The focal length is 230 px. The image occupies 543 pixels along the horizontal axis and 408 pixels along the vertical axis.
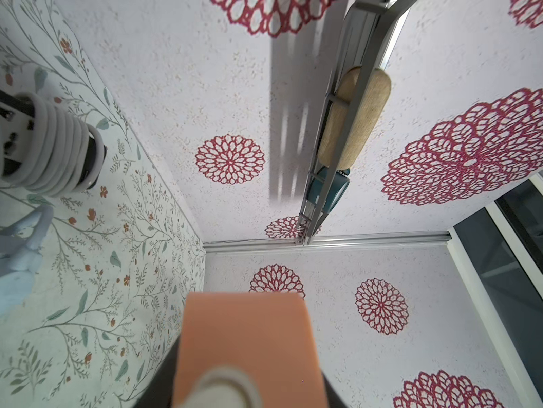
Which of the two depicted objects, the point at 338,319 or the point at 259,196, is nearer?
the point at 259,196

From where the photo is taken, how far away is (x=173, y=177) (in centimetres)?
57.7

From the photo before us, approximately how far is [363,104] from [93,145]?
303 mm

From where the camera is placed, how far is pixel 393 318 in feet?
2.826

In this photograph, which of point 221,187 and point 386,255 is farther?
point 386,255

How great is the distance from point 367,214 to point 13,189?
0.853m

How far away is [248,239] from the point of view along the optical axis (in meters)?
0.937

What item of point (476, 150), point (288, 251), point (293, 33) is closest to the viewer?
point (293, 33)

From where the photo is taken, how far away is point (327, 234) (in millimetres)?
952

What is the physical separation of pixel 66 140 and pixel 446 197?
0.899m

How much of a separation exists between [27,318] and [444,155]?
2.546ft

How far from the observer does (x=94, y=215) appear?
0.274 meters

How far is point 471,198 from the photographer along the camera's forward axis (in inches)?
30.29

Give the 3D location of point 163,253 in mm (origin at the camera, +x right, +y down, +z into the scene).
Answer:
(-234, 99, 466)

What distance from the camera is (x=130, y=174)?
1.174 ft

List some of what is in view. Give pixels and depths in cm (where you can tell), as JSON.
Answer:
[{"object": "coils", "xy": [53, 155], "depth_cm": 16.0}, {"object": "smooth peach slab", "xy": [247, 353]}]

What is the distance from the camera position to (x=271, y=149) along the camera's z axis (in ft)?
1.748

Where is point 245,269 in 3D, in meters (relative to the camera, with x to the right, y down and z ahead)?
(-0.115, 0.252, 0.934)
